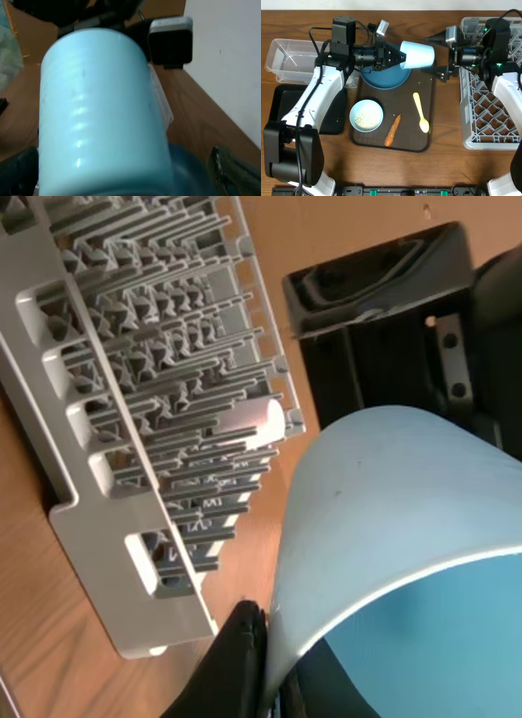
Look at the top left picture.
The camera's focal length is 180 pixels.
Pixel 142,182 has a depth from the camera of 72 mm.
With pixel 215,169 set to zero depth, pixel 200,75 sits at 658 mm.
The photo places the cup seen at 101,109 at a depth of 81 mm.
Pixel 44,34 sits 829 mm from the camera.
